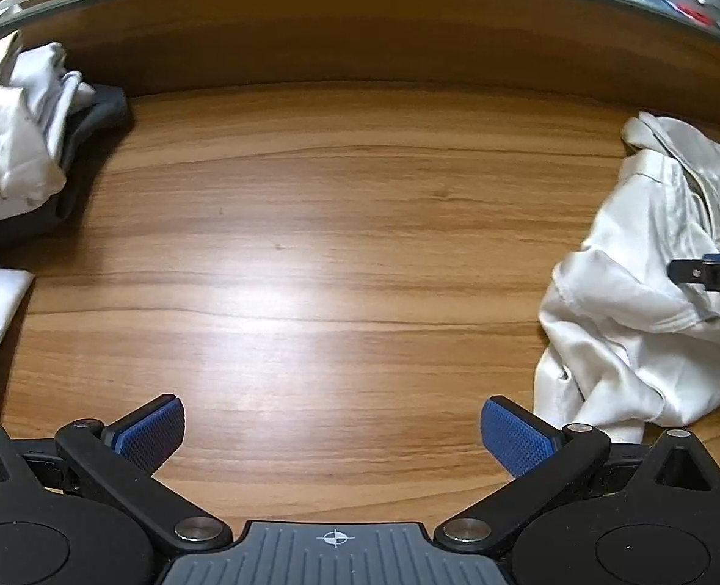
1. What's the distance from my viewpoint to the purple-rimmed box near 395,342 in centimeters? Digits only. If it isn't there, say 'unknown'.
unknown
2. Distance of the wooden tabletop near 315,241 from the lens in centimeters? Digits only. If it isn't there, say 'unknown'.
29.0
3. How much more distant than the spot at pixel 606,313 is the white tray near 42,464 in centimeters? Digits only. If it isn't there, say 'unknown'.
unknown
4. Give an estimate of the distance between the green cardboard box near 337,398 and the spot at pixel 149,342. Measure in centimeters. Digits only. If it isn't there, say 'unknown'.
unknown
